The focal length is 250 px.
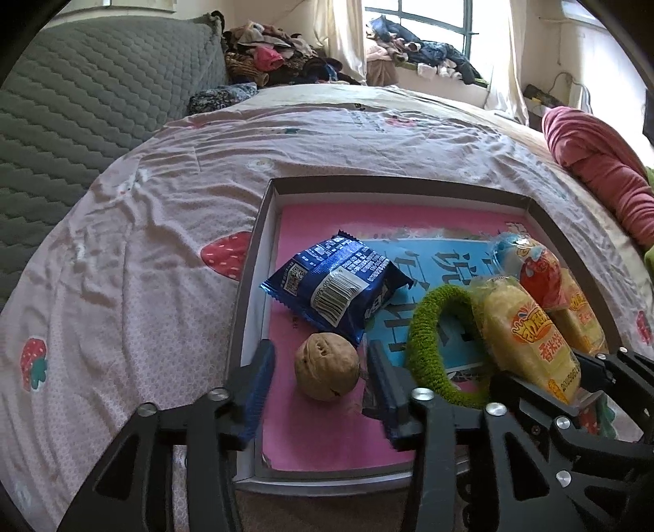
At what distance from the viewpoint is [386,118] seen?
1.511 ft

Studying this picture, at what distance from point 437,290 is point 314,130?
1.168ft

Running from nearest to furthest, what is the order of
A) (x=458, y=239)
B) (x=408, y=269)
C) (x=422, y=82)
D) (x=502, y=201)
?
(x=408, y=269) → (x=458, y=239) → (x=502, y=201) → (x=422, y=82)

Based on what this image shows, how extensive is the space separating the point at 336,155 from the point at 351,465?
0.320 meters

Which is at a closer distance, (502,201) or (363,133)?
(502,201)

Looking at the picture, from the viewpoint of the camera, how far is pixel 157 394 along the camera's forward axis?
0.120 m

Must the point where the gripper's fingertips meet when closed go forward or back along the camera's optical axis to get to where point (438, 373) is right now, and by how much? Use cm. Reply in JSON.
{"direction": "back", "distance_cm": 1.9}

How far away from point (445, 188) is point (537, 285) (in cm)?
14.3

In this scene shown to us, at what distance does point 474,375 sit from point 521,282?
6.7 centimetres

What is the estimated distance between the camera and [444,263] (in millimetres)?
185

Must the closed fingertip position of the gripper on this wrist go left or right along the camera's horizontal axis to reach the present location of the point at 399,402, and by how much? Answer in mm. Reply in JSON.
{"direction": "right", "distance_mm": 24}

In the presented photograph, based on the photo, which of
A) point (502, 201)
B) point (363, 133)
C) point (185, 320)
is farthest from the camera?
point (363, 133)

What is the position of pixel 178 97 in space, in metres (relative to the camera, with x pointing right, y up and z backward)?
(-0.532, 0.674, -0.630)

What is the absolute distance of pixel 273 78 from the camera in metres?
1.116

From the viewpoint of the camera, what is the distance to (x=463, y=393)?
0.104m

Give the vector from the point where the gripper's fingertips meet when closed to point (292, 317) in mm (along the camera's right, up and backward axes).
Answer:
(-19, 12, -26)

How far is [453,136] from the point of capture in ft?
1.327

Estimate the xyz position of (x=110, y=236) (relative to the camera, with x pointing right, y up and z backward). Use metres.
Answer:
(-0.248, 0.051, -0.215)

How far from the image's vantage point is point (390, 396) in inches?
2.96

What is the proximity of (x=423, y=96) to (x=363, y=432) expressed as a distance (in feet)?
4.468

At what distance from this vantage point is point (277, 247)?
0.195 meters

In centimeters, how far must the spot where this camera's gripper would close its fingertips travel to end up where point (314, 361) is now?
1.8

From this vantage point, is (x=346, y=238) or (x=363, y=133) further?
(x=363, y=133)

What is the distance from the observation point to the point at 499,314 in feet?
0.345

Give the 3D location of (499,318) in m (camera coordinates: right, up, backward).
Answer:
(0.089, -0.019, -0.105)

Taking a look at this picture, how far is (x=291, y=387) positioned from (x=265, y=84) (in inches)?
63.51

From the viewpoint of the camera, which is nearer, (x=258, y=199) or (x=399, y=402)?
(x=399, y=402)
